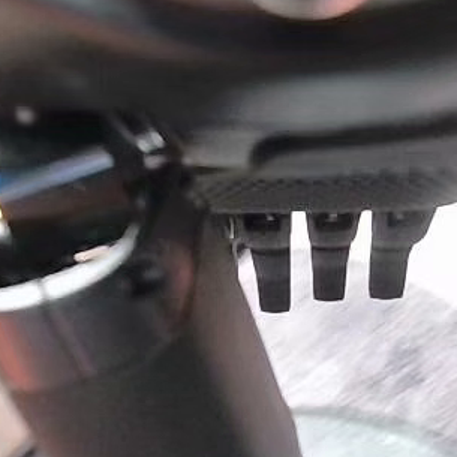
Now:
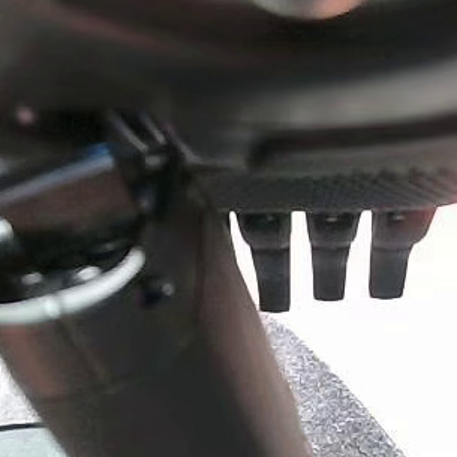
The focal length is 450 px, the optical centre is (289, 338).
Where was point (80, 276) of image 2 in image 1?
moved
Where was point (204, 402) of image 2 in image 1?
moved
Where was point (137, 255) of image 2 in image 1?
moved
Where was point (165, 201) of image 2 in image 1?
on the gripper
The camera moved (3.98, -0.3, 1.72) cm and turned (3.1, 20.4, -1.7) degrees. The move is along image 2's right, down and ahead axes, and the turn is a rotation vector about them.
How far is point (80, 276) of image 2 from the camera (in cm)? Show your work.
Match in image 1: it moved, so can't triangulate
Depth by eye ≈ 7.2 cm
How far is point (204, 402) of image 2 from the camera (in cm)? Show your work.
Match in image 1: it moved, so can't triangulate
Depth by eye ≈ 8.3 cm
